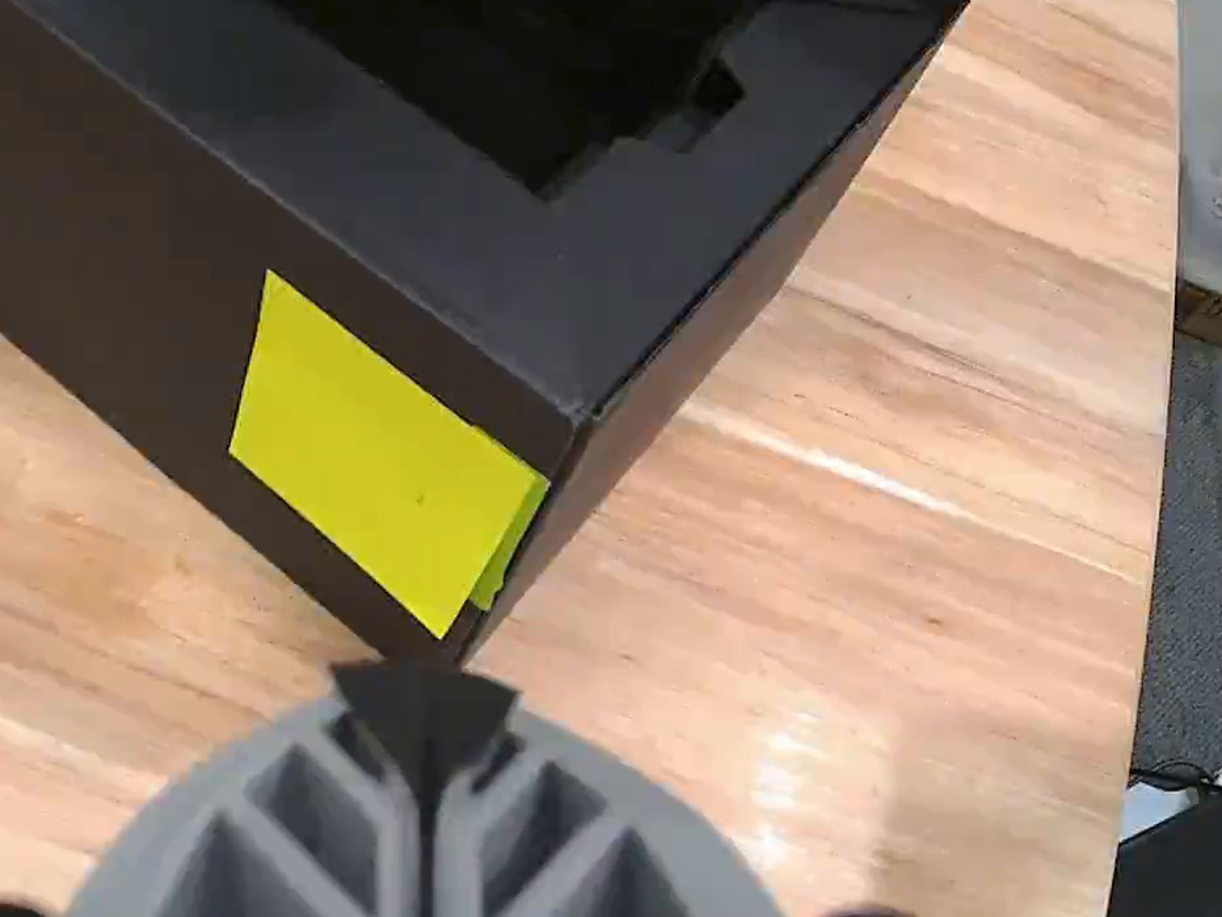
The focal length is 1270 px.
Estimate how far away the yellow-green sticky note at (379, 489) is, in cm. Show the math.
Actual size ≈ 8.4 cm
Opposite edges: (243, 385), (502, 582)
Size in pixels = √((502 − 243)² + (582 − 385)²) = 325 px
Distance = focal length × actual size / size in pixels = 1270 × 8.4 / 325 = 32.8 cm
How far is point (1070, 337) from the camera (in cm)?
52.1
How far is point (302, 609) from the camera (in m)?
0.382
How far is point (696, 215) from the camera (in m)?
0.307
